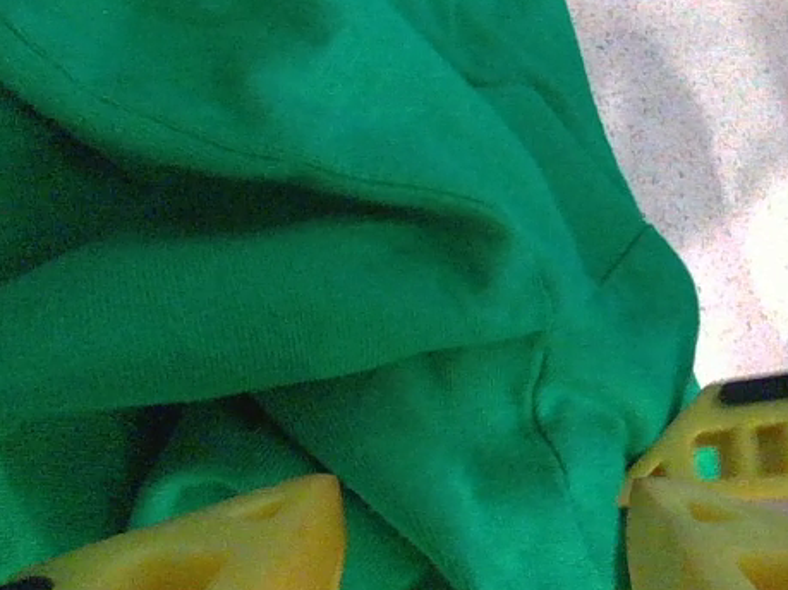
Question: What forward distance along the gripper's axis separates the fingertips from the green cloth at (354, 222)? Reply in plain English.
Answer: Along the gripper's pointing direction, the green cloth at (354, 222) lies ahead of the fingertips by 32 mm.

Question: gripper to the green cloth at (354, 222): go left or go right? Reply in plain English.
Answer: Relative to my fingers, the green cloth at (354, 222) is on my left.

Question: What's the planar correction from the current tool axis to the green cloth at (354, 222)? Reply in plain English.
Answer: Aligning the claw with the green cloth at (354, 222) in the gripper's frame takes 21 mm left and 30 mm up.

